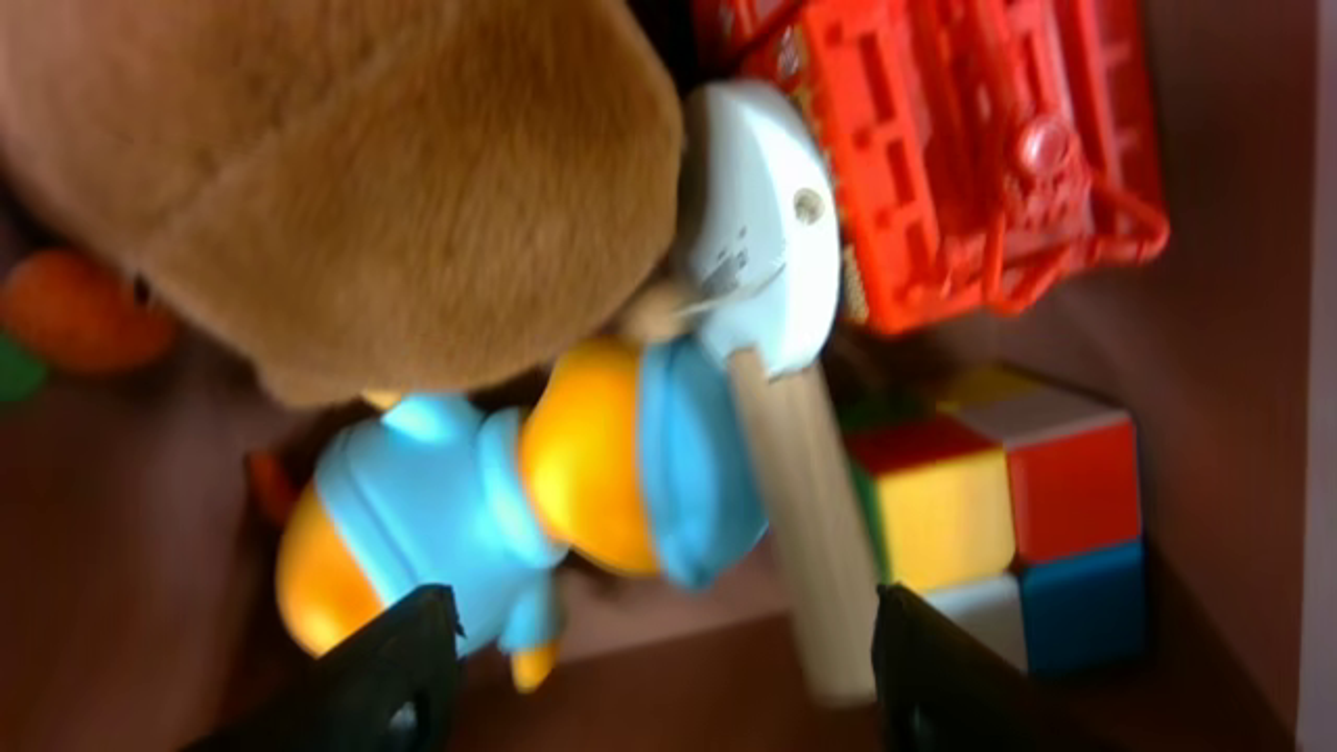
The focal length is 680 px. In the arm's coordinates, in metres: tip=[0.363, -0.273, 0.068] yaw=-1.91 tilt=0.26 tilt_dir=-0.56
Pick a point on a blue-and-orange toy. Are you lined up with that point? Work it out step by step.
Blue-and-orange toy: pixel (456, 494)
Spot straight below the gripper: (655, 544)
Offset right in the image ≈ -0.037 m
Offset up in the image ≈ 0.005 m
Image right, in the arm's axes = (cos(yaw), sin(yaw)) = (cos(-1.91), sin(-1.91)) = (-0.333, -0.943)
Image up, in the arm's axes = (-sin(yaw), cos(yaw)) = (0.943, -0.333)
Move = offset right × image right + offset up × image up = -0.037 × (-0.333, -0.943) + 0.005 × (0.943, -0.333) = (0.017, 0.033) m
Target = tip + move = (0.363, -0.273) + (0.017, 0.033) = (0.380, -0.240) m
Length of the move = √(0.017² + 0.033²) = 0.037 m
Lined up (within 0.02 m)? 0.037 ≥ 0.02, so no
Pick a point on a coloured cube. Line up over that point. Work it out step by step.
Coloured cube: pixel (934, 468)
Spot straight below the gripper: (655, 544)
Offset right in the image ≈ 0.049 m
Offset up in the image ≈ 0.013 m
Image right, in the arm's axes = (cos(yaw), sin(yaw)) = (cos(-1.91), sin(-1.91)) = (-0.333, -0.943)
Image up, in the arm's axes = (-sin(yaw), cos(yaw)) = (0.943, -0.333)
Move = offset right × image right + offset up × image up = 0.049 × (-0.333, -0.943) + 0.013 × (0.943, -0.333) = (-0.004, -0.051) m
Target = tip + move = (0.363, -0.273) + (-0.004, -0.051) = (0.359, -0.324) m
Length of the move = √((-0.004)² + (-0.051)²) = 0.051 m
Lined up to begin with (within 0.02 m)? 0.051 ≥ 0.02, so no
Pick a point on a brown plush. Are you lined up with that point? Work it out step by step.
Brown plush: pixel (372, 170)
Spot straight below the gripper: (655, 544)
Offset right in the image ≈ -0.032 m
Offset up in the image ≈ 0.059 m
Image right, in the arm's axes = (cos(yaw), sin(yaw)) = (cos(-1.91), sin(-1.91)) = (-0.333, -0.943)
Image up, in the arm's axes = (-sin(yaw), cos(yaw)) = (0.943, -0.333)
Move = offset right × image right + offset up × image up = -0.032 × (-0.333, -0.943) + 0.059 × (0.943, -0.333) = (0.066, 0.011) m
Target = tip + move = (0.363, -0.273) + (0.066, 0.011) = (0.429, -0.262) m
Length of the move = √(0.066² + 0.011²) = 0.067 m
Lined up (within 0.02 m)? 0.067 ≥ 0.02, so no
